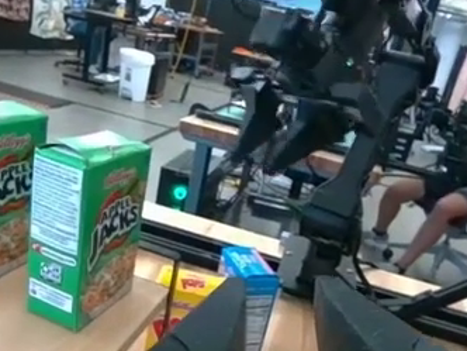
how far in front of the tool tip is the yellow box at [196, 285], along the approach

about 11.6 in

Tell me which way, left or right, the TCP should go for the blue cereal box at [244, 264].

left

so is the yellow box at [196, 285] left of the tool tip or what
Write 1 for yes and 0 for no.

1

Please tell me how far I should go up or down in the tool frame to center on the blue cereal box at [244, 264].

down: 6.4 in

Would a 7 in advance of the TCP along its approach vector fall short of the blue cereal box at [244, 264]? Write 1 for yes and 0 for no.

1

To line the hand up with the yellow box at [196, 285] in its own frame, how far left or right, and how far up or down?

left: 2.3 in / down: 6.1 in

